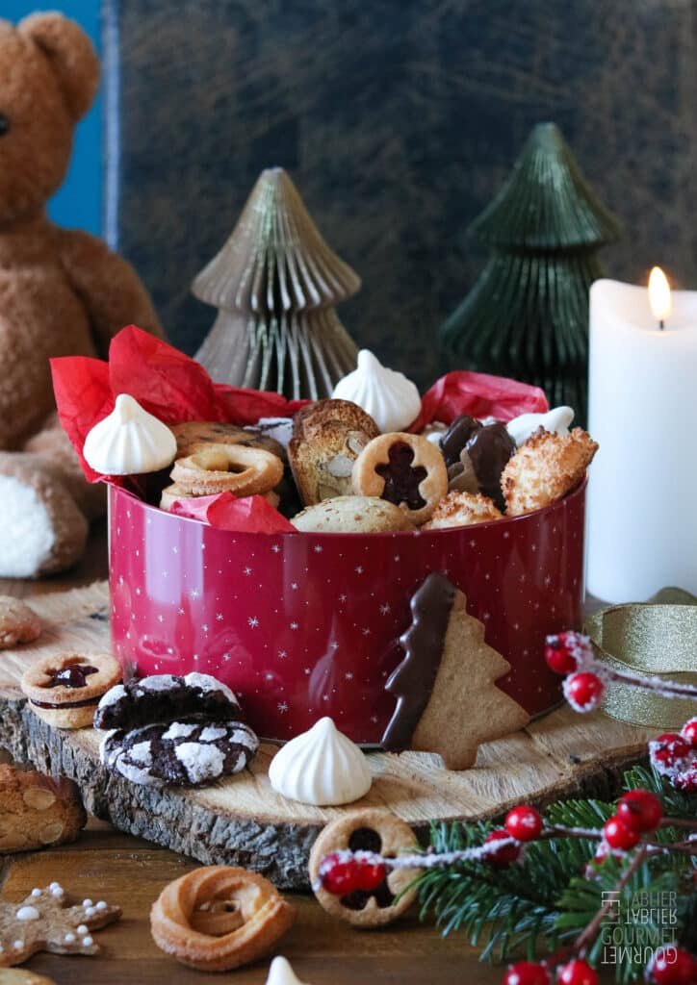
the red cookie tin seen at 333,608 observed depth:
76.6 cm
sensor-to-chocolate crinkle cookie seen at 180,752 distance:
75.1 cm
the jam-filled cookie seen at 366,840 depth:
71.7 cm
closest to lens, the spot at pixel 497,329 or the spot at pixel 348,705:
the spot at pixel 348,705
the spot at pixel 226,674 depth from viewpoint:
78.8 cm
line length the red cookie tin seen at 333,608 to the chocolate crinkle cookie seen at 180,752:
7.8 cm
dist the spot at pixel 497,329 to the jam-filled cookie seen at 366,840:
47.6 cm
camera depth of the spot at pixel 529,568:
79.3 cm
